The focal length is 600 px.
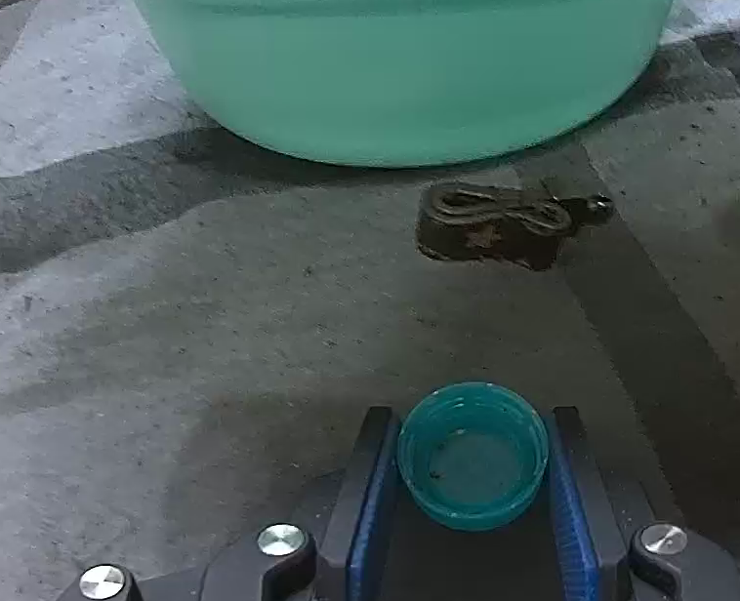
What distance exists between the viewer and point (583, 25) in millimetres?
145

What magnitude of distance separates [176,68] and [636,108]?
17.1 cm

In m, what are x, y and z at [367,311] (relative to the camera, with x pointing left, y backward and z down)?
(0.001, -0.163, 0.003)

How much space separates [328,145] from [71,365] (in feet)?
0.341

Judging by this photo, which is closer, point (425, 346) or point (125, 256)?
point (425, 346)

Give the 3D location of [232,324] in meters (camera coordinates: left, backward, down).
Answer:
(0.039, -0.165, 0.007)

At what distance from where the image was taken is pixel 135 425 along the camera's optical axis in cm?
14.8

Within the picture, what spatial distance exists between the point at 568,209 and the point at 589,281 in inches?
0.87

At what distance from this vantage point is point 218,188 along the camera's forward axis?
0.664 ft

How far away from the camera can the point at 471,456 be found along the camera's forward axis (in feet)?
0.397

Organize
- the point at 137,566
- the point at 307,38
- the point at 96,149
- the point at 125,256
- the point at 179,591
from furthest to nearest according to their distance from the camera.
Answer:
the point at 96,149, the point at 125,256, the point at 307,38, the point at 137,566, the point at 179,591

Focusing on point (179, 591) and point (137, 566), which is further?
point (137, 566)

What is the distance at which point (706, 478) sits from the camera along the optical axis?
0.119 metres

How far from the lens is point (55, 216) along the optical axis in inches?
8.05

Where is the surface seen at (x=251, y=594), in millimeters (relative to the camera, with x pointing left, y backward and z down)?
(17, -72, 38)

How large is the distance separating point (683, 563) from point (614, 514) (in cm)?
1.5

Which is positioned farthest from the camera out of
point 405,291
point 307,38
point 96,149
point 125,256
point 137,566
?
point 96,149

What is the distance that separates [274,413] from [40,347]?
83 millimetres

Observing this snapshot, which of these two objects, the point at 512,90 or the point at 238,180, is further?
the point at 238,180

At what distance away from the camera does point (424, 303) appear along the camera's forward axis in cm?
16.3

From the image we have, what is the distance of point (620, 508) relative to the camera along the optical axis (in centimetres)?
8.5

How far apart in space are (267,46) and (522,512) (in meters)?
0.130

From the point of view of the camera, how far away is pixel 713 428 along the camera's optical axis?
0.126 m
